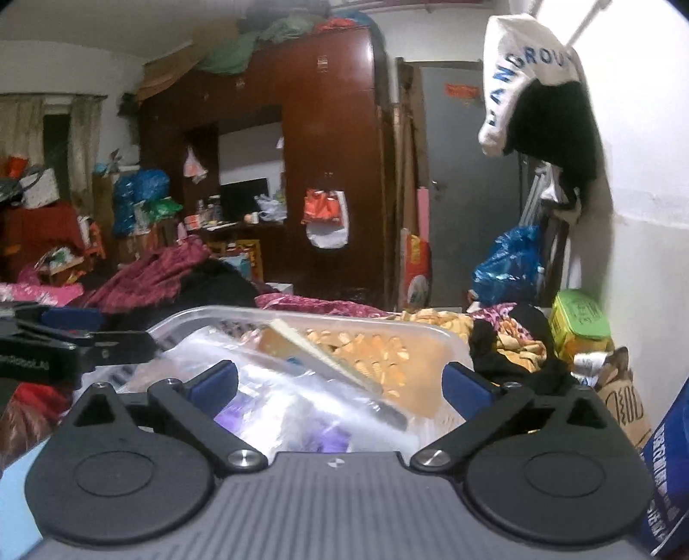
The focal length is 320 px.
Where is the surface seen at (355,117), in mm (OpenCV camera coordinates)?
(111, -1250, 2119)

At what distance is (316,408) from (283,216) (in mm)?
2559

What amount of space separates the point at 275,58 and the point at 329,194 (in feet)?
4.277

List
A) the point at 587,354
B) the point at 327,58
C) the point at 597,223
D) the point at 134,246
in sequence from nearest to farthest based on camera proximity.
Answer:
the point at 587,354 < the point at 597,223 < the point at 327,58 < the point at 134,246

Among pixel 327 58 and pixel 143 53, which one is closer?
pixel 327 58

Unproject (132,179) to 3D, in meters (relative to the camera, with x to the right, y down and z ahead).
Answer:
(-2.088, -1.091, 2.610)

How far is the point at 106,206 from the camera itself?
2702mm

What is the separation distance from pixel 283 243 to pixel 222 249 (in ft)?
1.943

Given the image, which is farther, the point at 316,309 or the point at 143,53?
the point at 143,53

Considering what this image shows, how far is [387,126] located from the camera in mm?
2270

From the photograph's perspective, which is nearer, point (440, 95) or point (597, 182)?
point (597, 182)

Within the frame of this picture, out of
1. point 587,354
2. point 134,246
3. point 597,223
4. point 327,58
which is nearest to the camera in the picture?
point 587,354

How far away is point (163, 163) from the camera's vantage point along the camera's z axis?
279.1 cm

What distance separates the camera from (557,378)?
735 millimetres

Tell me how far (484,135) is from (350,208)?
1465 millimetres

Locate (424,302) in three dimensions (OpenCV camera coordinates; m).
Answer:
(0.686, 0.115, 2.572)

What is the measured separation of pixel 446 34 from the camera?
6.908ft

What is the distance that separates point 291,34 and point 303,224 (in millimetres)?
1662

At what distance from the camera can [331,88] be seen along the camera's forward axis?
2.096 metres

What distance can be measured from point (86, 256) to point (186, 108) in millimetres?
1757

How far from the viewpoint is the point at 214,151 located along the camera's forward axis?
305.9 cm

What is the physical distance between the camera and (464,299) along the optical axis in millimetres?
2525

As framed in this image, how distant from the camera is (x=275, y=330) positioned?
11.19 inches
